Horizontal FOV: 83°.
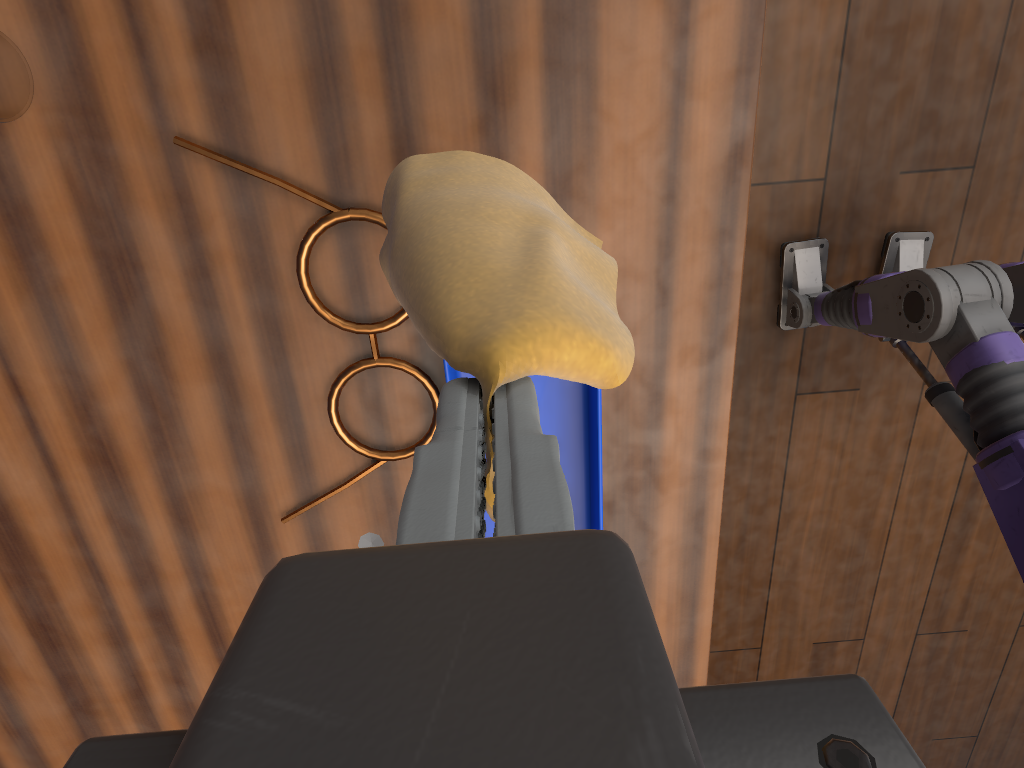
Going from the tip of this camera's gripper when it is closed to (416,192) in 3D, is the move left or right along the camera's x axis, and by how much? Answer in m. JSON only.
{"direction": "left", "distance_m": 0.036}

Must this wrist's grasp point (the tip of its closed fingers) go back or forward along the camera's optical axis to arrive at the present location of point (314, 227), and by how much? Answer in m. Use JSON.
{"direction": "forward", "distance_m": 0.195}

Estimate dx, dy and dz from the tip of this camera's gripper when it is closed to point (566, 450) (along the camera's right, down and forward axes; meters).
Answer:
(0.048, 0.045, 0.272)

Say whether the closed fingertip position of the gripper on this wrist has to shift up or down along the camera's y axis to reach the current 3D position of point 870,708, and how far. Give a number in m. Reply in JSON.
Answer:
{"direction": "down", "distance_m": 0.026}

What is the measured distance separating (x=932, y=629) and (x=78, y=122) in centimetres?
202.0

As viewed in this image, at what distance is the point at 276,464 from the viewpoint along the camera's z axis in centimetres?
43.9

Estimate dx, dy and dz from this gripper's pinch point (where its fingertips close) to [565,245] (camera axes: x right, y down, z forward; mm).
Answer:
(27, -59, 56)

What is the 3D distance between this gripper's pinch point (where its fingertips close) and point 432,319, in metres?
0.032

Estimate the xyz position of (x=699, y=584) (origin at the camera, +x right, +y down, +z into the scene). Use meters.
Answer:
(0.162, 0.173, 0.502)

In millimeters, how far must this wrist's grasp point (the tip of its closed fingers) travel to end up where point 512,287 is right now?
36

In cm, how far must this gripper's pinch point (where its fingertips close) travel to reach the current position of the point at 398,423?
27.3

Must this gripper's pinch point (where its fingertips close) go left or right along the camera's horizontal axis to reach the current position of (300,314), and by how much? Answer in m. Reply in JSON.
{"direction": "left", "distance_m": 0.137}

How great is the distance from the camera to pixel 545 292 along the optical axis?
0.569ft

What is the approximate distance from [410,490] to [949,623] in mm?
1972

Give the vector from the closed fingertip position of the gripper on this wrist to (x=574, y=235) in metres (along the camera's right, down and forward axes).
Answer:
(0.033, -0.067, 0.073)

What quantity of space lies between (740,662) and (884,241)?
1.139 m

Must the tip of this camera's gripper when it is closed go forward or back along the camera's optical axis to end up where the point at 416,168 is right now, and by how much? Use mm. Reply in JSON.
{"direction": "forward", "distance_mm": 108}

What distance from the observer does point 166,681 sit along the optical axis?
52.5 cm

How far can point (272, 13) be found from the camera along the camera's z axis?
12.75 inches

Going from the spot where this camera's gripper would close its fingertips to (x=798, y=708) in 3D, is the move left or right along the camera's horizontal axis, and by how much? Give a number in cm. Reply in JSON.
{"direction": "right", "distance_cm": 3.4}
